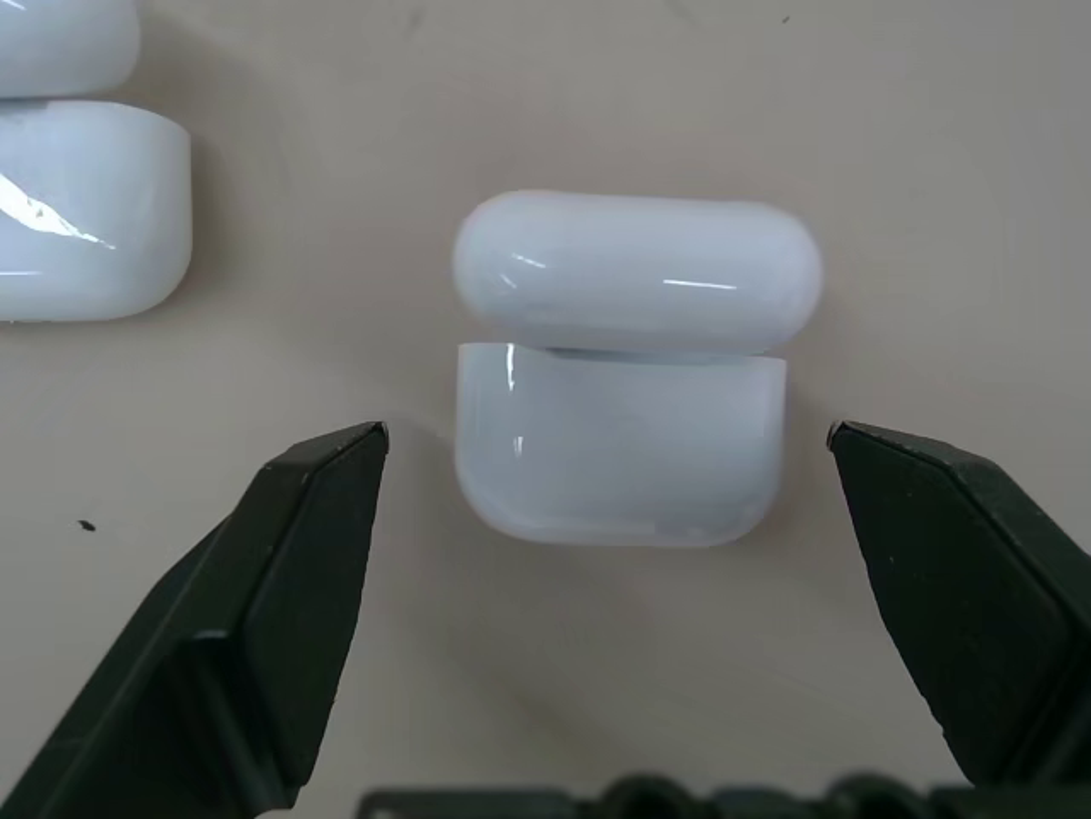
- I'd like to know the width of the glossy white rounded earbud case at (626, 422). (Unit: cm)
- Approximately 4.7 centimetres
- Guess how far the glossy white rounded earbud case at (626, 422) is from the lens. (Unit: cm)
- Approximately 9.4 centimetres
